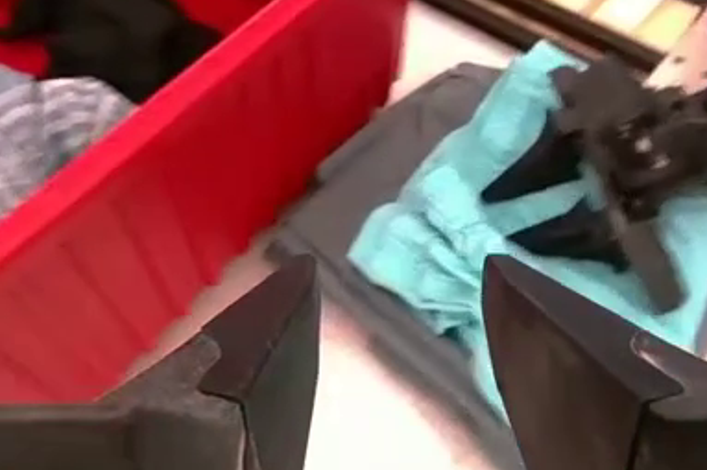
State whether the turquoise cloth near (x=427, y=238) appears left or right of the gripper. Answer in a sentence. With respect to the fingers, the turquoise cloth near (x=427, y=238) is located on the right.
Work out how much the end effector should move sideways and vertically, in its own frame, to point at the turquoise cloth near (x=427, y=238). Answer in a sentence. In the gripper's frame, pointing the fingers straight at the turquoise cloth near (x=427, y=238) calls for a shift of 4.4 centimeters to the right and 11.8 centimeters down.
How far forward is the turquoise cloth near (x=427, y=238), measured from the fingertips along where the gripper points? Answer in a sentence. Counting only the direction the gripper points, the turquoise cloth near (x=427, y=238) is ahead of the jaw tips by 26.7 centimeters.
